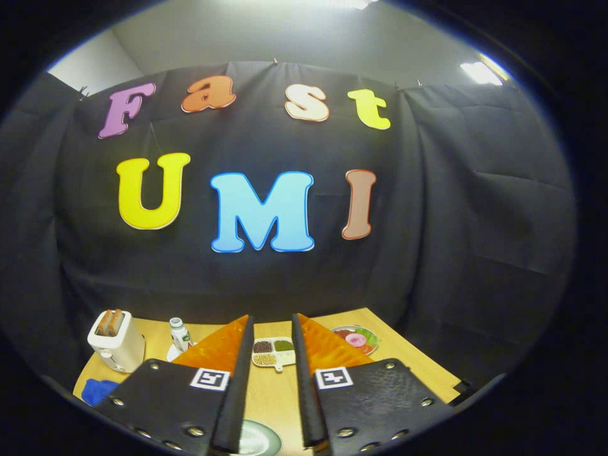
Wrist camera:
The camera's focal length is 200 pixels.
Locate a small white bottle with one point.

(x=178, y=332)

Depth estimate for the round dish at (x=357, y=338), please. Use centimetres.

That's 62.0 centimeters.

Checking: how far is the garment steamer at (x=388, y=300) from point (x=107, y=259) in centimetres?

I don't see the garment steamer anywhere in the frame.

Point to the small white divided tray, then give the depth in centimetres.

(x=273, y=352), 53.0 centimeters

